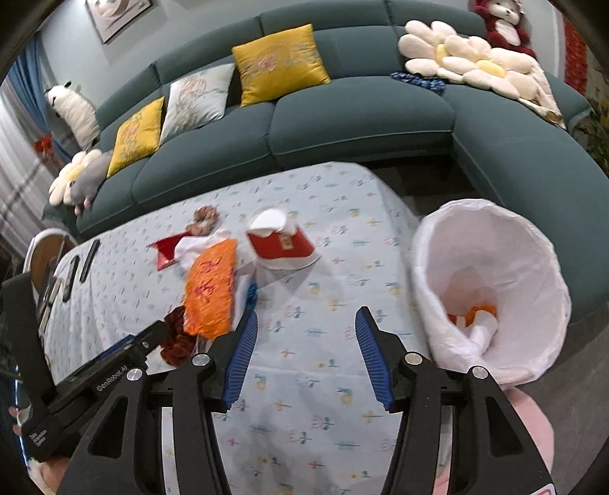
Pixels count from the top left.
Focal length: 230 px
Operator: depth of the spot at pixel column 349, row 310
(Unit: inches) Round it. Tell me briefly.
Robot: Approximately 11 in.
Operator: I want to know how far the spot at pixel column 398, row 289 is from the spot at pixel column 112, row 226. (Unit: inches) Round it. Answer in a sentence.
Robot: It comes to 54 in.
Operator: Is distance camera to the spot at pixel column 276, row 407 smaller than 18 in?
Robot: yes
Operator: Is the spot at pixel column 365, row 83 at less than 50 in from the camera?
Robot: yes
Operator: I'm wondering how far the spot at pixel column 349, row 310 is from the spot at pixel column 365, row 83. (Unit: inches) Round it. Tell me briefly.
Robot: 38 in
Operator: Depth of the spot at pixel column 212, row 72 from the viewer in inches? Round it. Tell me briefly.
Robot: 34 in, roughly.
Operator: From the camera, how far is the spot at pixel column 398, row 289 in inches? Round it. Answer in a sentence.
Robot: I'd estimate 10 in.
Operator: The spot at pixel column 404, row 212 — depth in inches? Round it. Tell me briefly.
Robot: 18 in or so.
